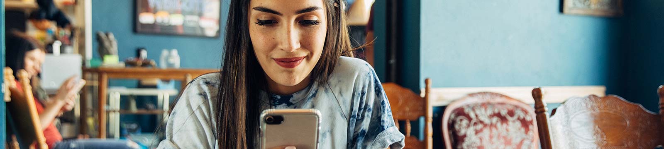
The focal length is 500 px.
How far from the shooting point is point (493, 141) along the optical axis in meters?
1.92

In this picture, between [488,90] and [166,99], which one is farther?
[166,99]

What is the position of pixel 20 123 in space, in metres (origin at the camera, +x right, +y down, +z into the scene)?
(-1.25, 0.20, 2.01)

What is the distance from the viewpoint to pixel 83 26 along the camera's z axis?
4.81 meters

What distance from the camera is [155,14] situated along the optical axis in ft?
17.7

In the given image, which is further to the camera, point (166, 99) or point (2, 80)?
point (166, 99)

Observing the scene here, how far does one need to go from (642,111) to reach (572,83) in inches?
44.2

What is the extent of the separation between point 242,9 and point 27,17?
14.7 ft

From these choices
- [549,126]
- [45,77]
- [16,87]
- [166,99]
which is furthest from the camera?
[166,99]

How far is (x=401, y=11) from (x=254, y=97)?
141 centimetres

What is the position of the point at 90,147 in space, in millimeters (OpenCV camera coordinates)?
(-1080, 327, 2238)

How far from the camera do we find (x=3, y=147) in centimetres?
158

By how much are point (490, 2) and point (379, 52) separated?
533 millimetres

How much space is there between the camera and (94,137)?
14.1 ft

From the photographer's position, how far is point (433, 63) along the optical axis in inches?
82.2

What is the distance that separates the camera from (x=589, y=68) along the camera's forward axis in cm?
245

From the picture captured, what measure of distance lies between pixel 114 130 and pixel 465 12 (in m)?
4.11

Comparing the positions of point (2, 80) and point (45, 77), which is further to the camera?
point (45, 77)

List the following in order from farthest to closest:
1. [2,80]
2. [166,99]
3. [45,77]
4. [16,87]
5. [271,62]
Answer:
[166,99], [45,77], [16,87], [2,80], [271,62]

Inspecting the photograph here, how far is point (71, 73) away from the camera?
14.8ft

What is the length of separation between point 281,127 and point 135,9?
518 cm

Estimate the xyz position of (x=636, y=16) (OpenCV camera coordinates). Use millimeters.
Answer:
(1487, -284, 2443)

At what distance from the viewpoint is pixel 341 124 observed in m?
0.93
